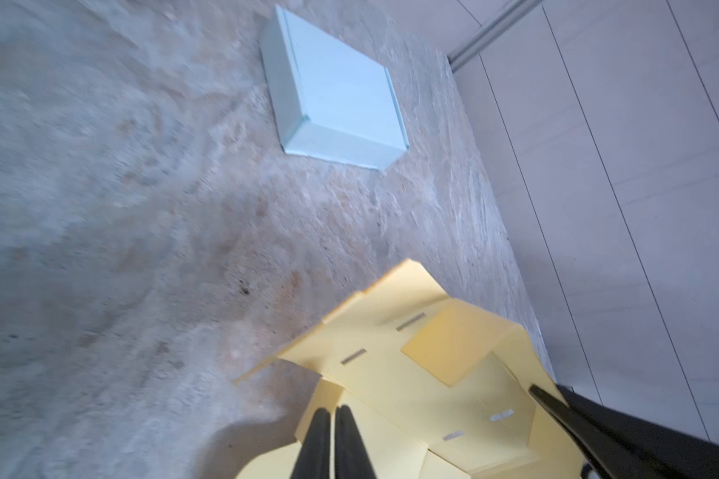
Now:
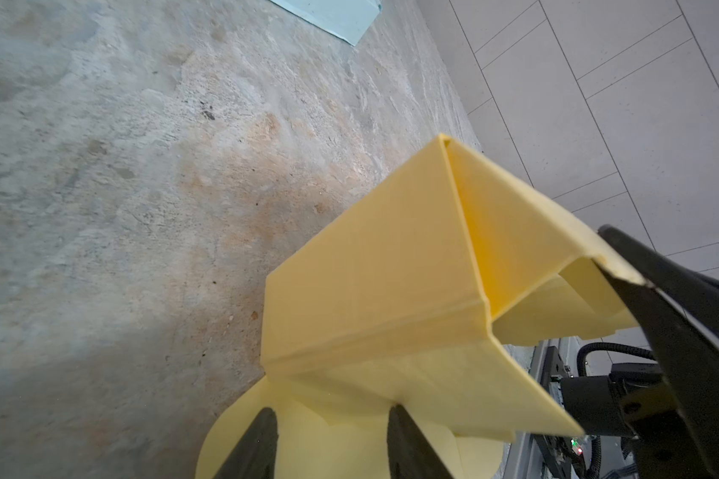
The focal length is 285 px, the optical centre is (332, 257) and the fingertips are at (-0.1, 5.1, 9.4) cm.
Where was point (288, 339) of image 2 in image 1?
out of view
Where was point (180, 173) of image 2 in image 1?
[217, 352]
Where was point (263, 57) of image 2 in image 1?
[297, 217]
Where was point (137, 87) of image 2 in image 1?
[195, 284]
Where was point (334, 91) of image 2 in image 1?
[357, 227]
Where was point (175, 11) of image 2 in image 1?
[231, 202]
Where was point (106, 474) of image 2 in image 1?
out of view
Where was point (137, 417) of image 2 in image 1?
out of view
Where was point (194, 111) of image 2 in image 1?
[234, 292]
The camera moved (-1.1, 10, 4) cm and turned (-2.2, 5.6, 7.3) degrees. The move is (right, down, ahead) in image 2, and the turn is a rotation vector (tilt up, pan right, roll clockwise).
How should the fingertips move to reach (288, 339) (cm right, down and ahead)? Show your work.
Match in image 1: out of view, so can't triangulate
Depth by eye ≈ 10.7 cm
Right of the camera ≈ -1.6 cm
Down from the camera ≈ 2.9 cm
From the fingertips = (right, down, depth) - fingertips = (-1.6, 2.9, 10.7) - (-0.1, 5.1, 9.4) = (-1.5, -2.2, 1.3) cm
Would the fingertips close on that exact spot? no
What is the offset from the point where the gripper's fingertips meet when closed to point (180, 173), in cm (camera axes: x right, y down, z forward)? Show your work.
Match in image 1: (217, 352)
Lens distortion: small, but non-square pixels can throw off triangulation
Depth by eye ≈ 14.1 cm
Right of the camera ≈ -7.5 cm
Down from the camera ≈ -3.9 cm
From the fingertips = (right, down, depth) - fingertips = (-7.5, -3.9, 14.1) - (-0.1, 5.1, 9.4) = (-7.4, -9.0, 4.7) cm
Would the fingertips close on that exact spot? no
